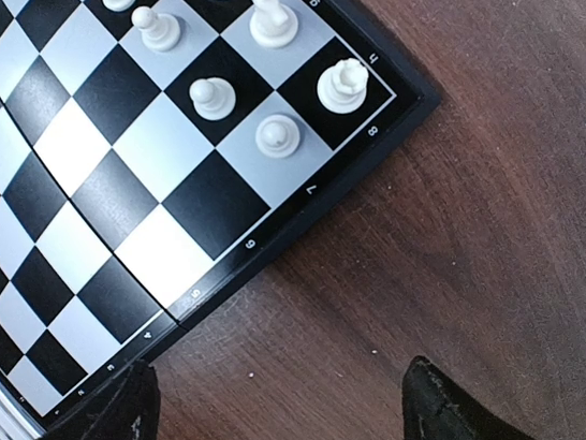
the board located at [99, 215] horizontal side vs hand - Left.
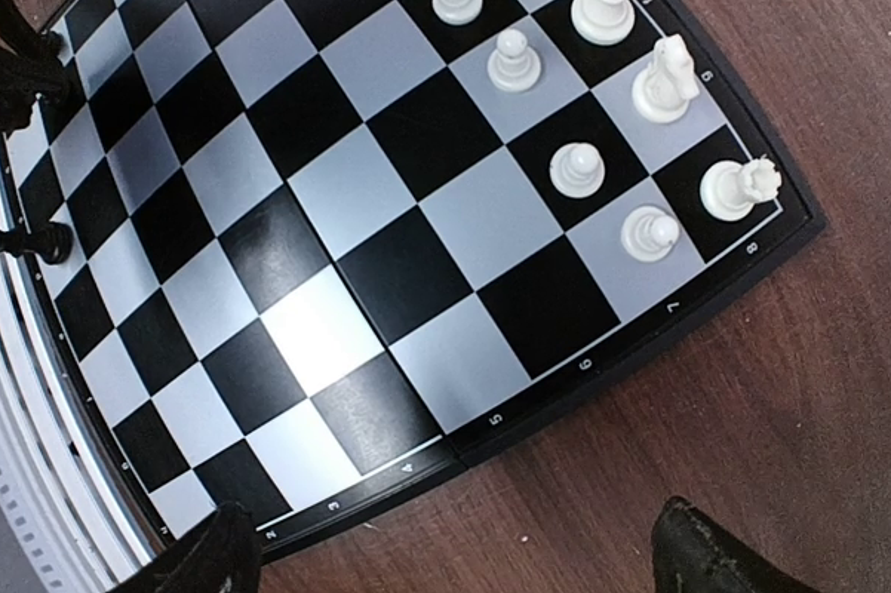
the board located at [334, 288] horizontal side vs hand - Left.
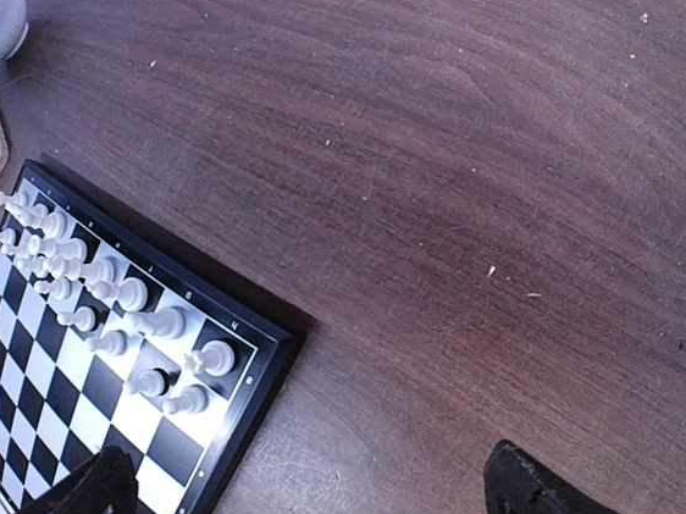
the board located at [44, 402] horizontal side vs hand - Left.
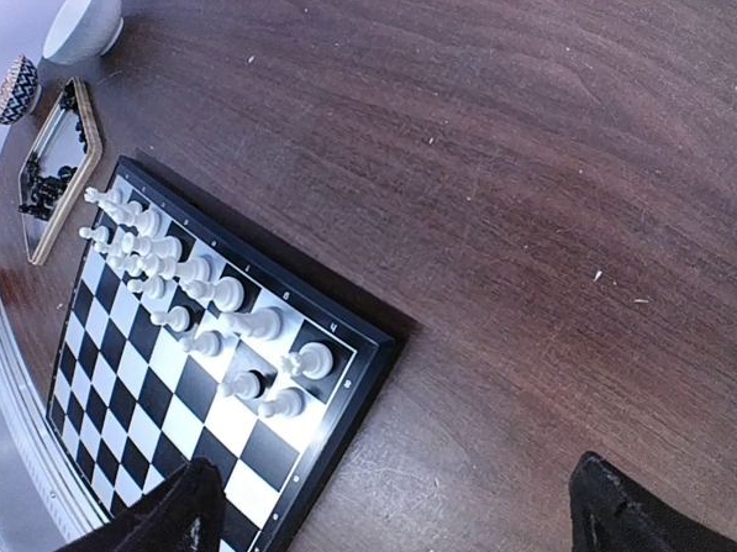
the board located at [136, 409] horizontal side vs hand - Left.
